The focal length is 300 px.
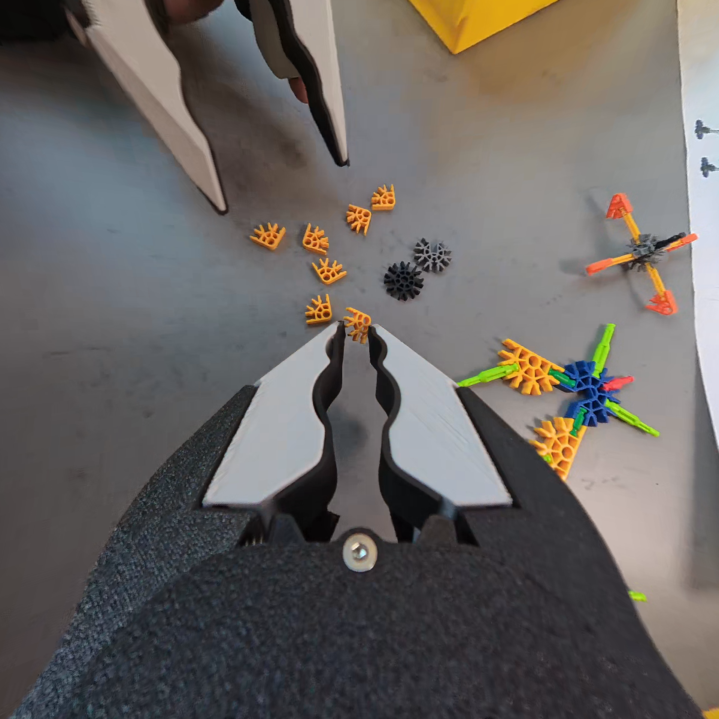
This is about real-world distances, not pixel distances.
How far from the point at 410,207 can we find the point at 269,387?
0.15 m

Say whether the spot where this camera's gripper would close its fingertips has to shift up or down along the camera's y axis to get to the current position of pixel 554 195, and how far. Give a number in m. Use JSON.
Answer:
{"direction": "up", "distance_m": 0.094}

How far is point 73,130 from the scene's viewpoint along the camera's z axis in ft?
0.56

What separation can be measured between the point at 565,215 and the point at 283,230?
18.1cm

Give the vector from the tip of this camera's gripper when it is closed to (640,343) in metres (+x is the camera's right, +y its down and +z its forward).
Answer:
(0.176, 0.004, 0.036)

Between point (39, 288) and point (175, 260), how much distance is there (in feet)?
0.22

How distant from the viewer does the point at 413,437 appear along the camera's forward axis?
0.08m

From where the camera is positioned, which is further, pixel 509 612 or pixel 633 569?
pixel 633 569

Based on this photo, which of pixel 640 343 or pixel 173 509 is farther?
pixel 640 343

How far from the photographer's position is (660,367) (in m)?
0.19

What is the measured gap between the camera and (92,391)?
149 mm

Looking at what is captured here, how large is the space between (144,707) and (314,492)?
3.8cm

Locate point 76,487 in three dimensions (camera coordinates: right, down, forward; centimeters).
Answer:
(-13.3, 6.0, 14.2)

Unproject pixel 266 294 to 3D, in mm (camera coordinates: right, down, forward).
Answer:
(-52, -36, 168)

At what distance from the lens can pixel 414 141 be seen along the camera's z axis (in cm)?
19.4

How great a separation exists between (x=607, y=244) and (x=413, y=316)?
14.3 cm

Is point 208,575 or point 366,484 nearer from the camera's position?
point 208,575

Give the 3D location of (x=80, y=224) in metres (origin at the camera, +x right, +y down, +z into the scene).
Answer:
(-0.150, -0.073, 0.162)

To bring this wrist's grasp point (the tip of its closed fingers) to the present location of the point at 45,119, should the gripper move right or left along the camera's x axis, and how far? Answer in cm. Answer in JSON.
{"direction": "left", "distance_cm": 17.5}

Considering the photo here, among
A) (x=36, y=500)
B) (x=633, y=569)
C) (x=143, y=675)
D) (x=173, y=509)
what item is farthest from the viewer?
(x=633, y=569)

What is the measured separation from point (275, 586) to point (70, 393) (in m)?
0.16

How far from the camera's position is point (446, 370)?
0.565 feet

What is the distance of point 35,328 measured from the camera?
15.1 centimetres

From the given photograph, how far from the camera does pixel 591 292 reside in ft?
0.63

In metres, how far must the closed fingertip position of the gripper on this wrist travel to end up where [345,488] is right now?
0.08

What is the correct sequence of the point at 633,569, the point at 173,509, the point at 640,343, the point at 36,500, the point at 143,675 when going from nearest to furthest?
1. the point at 143,675
2. the point at 173,509
3. the point at 36,500
4. the point at 633,569
5. the point at 640,343

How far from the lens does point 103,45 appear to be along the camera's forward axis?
10.4 centimetres
